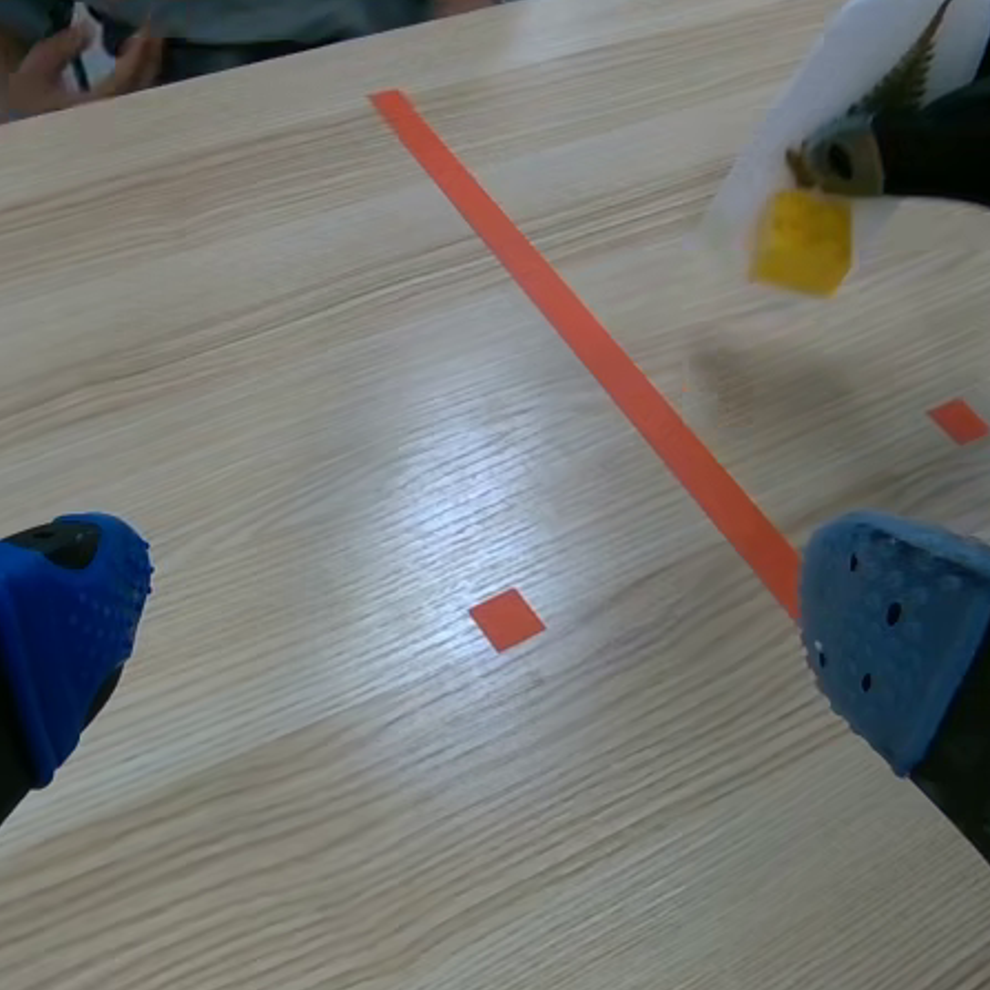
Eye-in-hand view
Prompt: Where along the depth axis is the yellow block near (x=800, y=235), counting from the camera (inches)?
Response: 13.0

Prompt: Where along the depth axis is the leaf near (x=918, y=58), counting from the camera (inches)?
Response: 11.3

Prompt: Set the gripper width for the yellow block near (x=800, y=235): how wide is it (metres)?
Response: 0.035

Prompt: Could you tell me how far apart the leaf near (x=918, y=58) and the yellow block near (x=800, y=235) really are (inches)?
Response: 2.6

